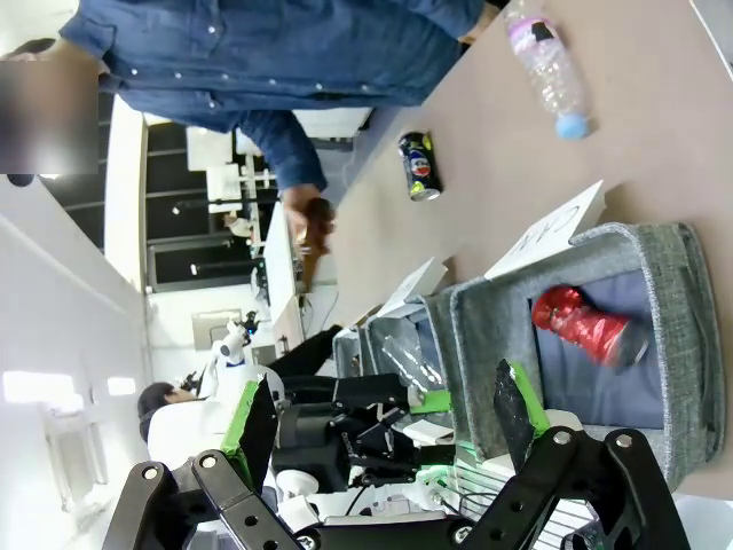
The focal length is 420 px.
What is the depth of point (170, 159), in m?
5.92
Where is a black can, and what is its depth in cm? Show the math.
Pixel: (416, 146)
Endpoints: (406, 169), (434, 162)
Size in the image = sqrt((434 - 406)^2 + (169 - 162)^2) = 29 px
Actual size: about 4.9 cm
Distance from the camera = focal length * actual size / size in the image = 420 * 4.9 / 29 = 71.0 cm
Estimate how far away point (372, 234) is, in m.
1.00
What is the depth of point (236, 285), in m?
5.93
